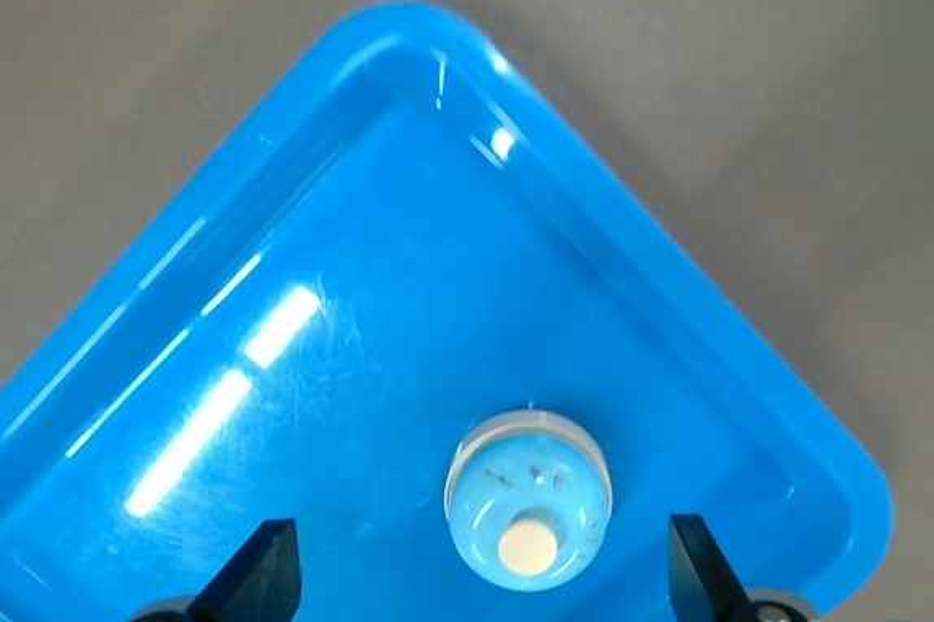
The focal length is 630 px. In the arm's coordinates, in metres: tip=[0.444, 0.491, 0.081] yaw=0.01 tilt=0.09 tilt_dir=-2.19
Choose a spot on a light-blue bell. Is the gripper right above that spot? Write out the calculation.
Light-blue bell: pixel (529, 500)
Going straight down, the gripper lands at: (502, 428)
Offset right in the picture ≈ 0.011 m
Offset up in the picture ≈ -0.018 m
Picture right, in the arm's axes = (cos(yaw), sin(yaw)) = (cos(0.01), sin(0.01)) = (1.000, 0.010)
Picture up, in the arm's axes = (-sin(yaw), cos(yaw)) = (-0.010, 1.000)
Move = offset right * picture right + offset up * picture up = 0.011 * (1.000, 0.010) + (-0.018) * (-0.010, 1.000) = (0.011, -0.018) m
Target = tip + move = (0.444, 0.491) + (0.011, -0.018) = (0.455, 0.473) m
Length of the move = sqrt(0.011^2 + (-0.018)^2) = 0.021 m
Lined up (within 0.02 m)? 0.021 >= 0.02, so no
